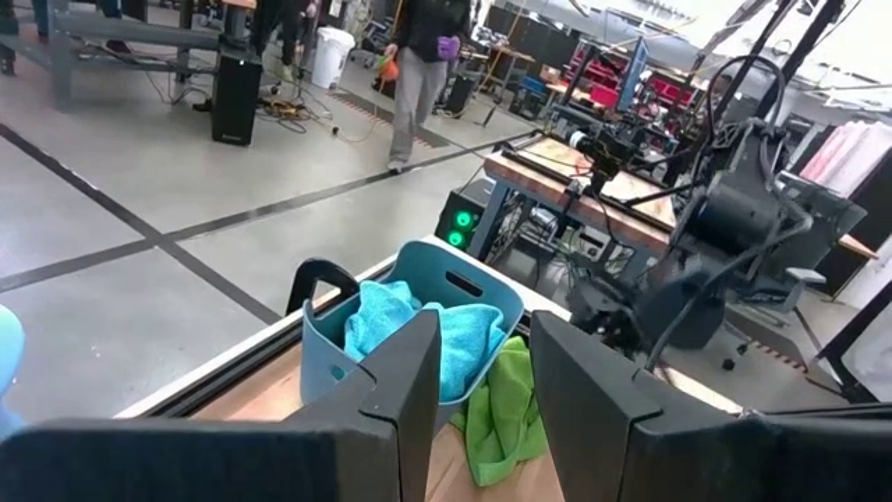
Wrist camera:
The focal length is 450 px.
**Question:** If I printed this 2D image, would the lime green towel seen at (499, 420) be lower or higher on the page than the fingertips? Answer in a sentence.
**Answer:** The lime green towel seen at (499, 420) is lower in the 2D image.

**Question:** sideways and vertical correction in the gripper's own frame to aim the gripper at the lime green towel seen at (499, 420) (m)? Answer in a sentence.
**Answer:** In the gripper's own frame, pointing the fingers straight at the lime green towel seen at (499, 420) calls for a shift of 0.045 metres right and 0.290 metres down.

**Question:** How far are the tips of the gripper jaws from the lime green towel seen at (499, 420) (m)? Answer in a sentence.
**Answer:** Measured from the fingertips, the lime green towel seen at (499, 420) is 0.431 metres away.

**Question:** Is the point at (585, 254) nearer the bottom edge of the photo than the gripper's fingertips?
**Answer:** No.

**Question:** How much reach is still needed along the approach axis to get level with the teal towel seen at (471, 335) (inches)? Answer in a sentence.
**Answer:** The along-axis distance from the fingertips to the teal towel seen at (471, 335) works out to 14.8 inches.

